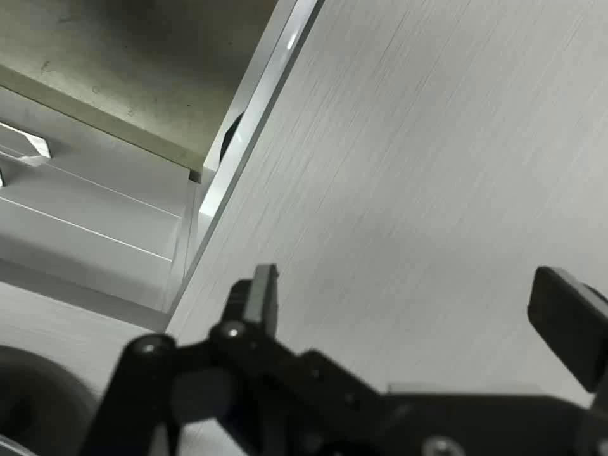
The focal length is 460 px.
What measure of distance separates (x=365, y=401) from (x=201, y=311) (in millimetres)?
377

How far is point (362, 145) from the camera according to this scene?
409 mm

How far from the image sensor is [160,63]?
48.39 inches

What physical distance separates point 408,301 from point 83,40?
43.79 inches

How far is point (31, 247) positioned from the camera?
548 millimetres

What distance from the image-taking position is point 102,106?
1248 millimetres

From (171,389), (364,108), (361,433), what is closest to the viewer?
(361,433)

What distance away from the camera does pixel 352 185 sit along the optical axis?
42.0 centimetres

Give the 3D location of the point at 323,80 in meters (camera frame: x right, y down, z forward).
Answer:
(0.016, -0.122, 0.383)

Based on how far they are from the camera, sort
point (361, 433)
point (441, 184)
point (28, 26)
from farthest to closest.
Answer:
point (28, 26), point (441, 184), point (361, 433)

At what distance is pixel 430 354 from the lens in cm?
50.2

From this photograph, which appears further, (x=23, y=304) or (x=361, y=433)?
(x=23, y=304)

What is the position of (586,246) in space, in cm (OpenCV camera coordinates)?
(29.7, 2.0, 48.1)

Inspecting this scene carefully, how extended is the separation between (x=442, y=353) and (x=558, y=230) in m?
0.176

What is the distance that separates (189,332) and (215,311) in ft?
0.108

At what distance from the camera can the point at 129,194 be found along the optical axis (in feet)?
2.848

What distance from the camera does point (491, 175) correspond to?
0.437 meters

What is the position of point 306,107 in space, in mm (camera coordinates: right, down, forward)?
(2, -101, 390)

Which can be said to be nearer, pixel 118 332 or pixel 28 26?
pixel 118 332

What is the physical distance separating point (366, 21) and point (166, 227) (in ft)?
1.812

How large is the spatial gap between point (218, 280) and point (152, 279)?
22.3cm

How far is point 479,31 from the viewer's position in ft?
1.275

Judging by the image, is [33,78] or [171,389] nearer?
[171,389]
